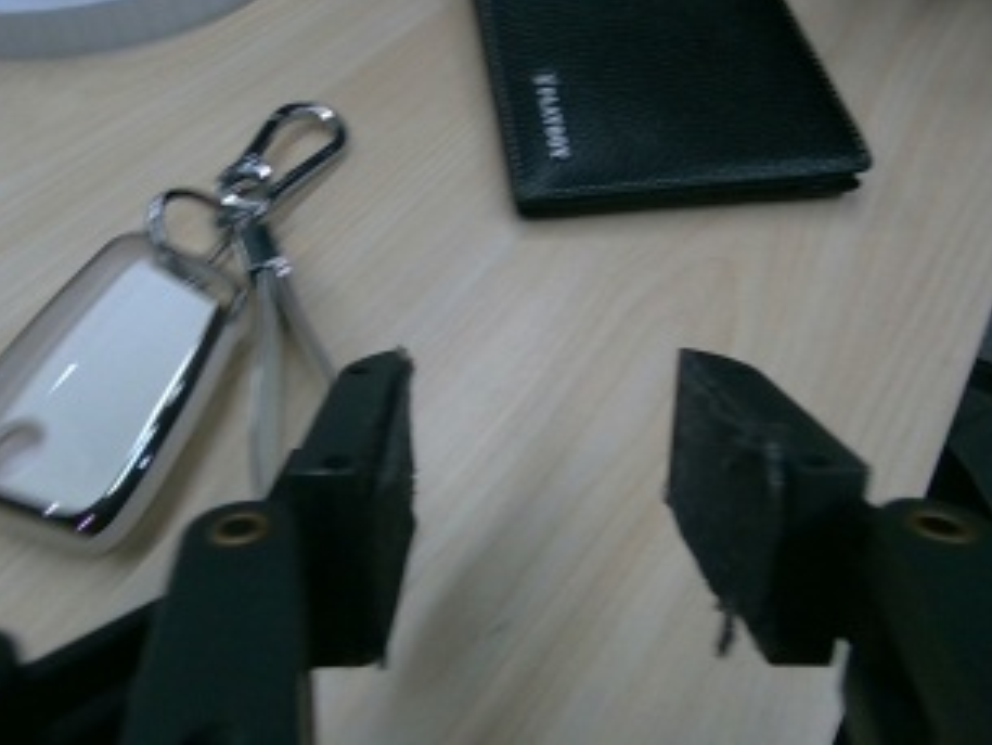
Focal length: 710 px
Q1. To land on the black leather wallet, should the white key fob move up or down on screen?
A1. up

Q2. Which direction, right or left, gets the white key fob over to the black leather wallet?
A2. right

